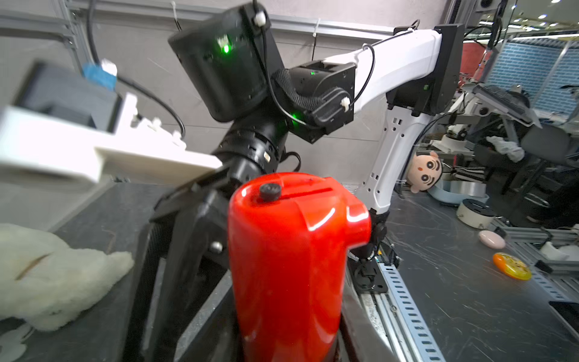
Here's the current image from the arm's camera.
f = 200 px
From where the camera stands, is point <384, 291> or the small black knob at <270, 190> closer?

the small black knob at <270, 190>

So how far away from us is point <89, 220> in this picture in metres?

approx. 0.536 meters

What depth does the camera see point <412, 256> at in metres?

approx. 0.538 meters

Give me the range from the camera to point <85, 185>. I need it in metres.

approx. 0.085 meters

